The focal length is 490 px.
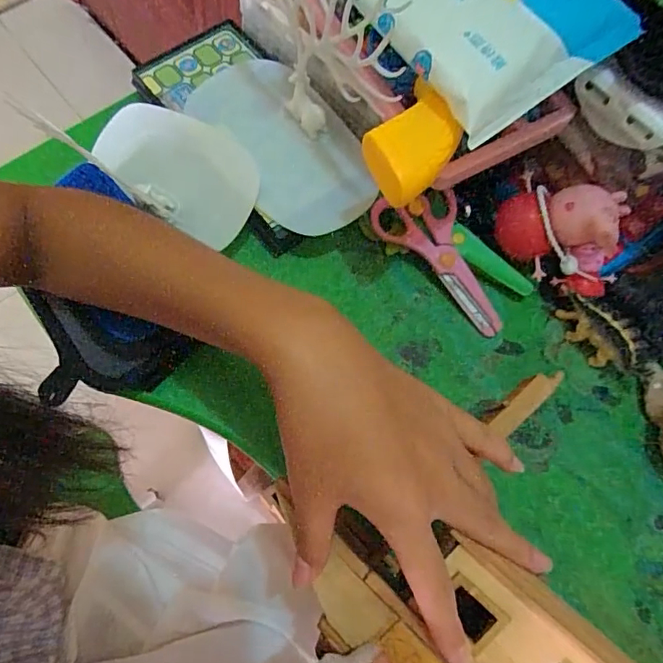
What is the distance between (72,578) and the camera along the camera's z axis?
14.43 inches

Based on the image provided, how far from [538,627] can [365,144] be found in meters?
0.259

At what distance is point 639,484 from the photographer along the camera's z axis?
0.341 metres

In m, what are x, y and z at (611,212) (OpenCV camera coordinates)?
(0.170, -0.072, 0.343)

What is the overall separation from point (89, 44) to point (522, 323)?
1.647 meters

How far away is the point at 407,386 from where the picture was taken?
22.6 cm

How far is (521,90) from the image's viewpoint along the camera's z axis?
0.289 metres

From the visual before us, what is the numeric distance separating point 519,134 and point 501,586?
0.843 ft

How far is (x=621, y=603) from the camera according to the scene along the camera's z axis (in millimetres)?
311

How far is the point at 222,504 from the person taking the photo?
894 millimetres

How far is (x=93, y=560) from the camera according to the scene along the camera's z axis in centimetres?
38.2

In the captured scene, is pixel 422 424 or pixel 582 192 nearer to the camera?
pixel 422 424

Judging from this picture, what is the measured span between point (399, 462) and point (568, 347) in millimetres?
218

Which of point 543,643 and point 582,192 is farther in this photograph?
point 582,192

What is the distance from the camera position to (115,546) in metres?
0.409

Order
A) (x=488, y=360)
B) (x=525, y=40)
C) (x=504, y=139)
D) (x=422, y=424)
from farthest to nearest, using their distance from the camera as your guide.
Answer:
(x=488, y=360)
(x=504, y=139)
(x=525, y=40)
(x=422, y=424)

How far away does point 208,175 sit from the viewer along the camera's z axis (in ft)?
1.168

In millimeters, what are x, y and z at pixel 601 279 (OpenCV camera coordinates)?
(179, -33, 370)

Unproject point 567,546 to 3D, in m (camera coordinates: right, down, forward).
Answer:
(0.142, 0.135, 0.321)

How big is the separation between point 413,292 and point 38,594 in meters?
0.359

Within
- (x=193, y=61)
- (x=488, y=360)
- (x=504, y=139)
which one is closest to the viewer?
(x=504, y=139)

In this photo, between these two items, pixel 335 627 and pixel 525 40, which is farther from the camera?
pixel 525 40
